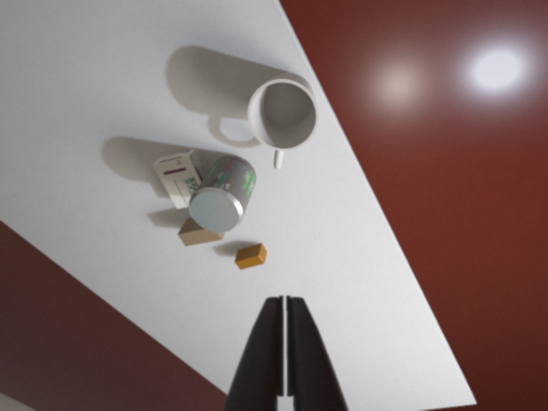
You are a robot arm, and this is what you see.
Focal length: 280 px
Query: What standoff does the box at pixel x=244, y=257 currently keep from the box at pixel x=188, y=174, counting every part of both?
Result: approx. 5.0 in
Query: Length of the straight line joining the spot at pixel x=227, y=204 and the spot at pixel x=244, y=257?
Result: approx. 7.5 in
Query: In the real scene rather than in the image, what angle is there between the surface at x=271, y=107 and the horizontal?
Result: approx. 1 degree
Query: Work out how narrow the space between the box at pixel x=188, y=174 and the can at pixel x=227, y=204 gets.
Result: approx. 0.3 in
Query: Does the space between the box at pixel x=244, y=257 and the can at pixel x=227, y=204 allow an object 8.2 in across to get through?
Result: no
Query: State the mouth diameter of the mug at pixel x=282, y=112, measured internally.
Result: approx. 3.0 in
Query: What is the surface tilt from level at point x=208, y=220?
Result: approx. 0 degrees
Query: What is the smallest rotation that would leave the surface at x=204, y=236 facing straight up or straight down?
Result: approx. 0 degrees
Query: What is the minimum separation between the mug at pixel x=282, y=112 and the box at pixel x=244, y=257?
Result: approx. 7.4 in
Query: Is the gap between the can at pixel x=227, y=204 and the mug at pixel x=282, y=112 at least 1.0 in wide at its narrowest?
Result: yes
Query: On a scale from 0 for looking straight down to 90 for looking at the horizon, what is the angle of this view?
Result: approx. 35 degrees
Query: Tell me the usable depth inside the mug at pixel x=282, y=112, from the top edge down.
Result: approx. 2.8 in
